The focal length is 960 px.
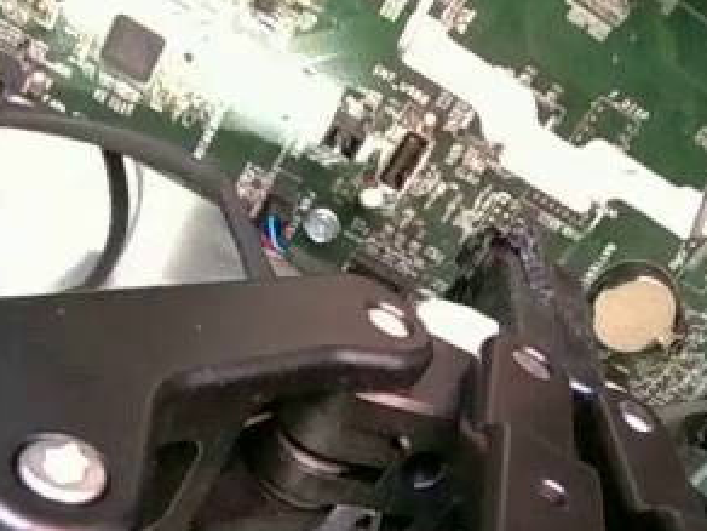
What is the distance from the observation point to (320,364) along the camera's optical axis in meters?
0.10

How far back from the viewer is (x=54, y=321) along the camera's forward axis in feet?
0.30

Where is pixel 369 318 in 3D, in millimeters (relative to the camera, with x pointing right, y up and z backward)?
(2, -7, -119)

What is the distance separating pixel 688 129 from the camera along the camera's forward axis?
0.20 meters

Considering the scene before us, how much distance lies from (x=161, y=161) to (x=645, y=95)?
102 mm

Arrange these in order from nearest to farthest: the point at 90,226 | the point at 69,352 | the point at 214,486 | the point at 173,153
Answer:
the point at 69,352 → the point at 214,486 → the point at 173,153 → the point at 90,226

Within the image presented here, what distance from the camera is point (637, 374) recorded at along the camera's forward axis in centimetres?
23.0

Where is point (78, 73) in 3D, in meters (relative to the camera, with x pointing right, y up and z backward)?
(-0.057, 0.040, -0.213)

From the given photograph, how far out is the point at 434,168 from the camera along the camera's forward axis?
214 millimetres

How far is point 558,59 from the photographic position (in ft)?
0.66

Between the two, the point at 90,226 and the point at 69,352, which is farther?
the point at 90,226

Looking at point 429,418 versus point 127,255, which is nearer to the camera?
point 429,418

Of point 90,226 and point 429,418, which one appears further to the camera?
point 90,226

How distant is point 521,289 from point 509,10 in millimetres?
73

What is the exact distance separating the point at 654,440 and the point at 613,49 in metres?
0.10

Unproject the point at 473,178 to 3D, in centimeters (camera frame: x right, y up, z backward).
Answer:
(2.7, 1.9, -21.4)

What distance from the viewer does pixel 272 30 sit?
20.5 centimetres

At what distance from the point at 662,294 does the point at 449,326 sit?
9.4 centimetres

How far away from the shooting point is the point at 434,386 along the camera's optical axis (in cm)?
12.0

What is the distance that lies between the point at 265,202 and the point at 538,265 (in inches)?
3.11

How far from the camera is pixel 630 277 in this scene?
0.704 ft

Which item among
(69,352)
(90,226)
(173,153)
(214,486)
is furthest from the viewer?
(90,226)
